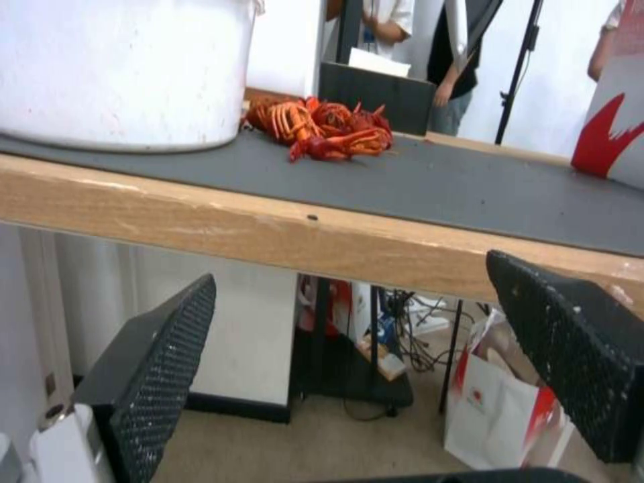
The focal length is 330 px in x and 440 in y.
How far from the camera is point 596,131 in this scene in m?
0.529

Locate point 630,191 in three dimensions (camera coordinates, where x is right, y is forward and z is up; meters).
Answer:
(0.425, 0.437, 0.060)

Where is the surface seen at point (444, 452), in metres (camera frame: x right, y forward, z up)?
(0.413, 1.071, -0.507)

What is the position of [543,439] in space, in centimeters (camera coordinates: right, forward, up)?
(68.4, 98.0, -43.6)

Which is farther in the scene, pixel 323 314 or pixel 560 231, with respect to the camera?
pixel 323 314

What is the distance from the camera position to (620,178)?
49.9 centimetres

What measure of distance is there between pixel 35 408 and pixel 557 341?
43.62 inches

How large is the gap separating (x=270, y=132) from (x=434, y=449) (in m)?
1.045

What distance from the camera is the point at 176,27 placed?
0.194m

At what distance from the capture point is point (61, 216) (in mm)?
169

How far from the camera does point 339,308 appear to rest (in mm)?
1288

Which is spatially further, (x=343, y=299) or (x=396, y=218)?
(x=343, y=299)

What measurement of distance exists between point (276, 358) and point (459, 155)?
28.85 inches

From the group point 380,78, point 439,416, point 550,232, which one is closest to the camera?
point 550,232

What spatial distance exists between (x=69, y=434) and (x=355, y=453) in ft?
3.539

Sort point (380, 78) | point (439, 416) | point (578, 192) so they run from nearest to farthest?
point (578, 192), point (380, 78), point (439, 416)

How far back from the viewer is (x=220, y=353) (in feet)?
3.281

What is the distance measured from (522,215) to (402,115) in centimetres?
44.8

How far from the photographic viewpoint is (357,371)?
1185 mm

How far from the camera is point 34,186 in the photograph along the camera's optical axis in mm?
165

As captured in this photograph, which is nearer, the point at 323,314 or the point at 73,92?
the point at 73,92

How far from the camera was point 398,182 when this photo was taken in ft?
0.851
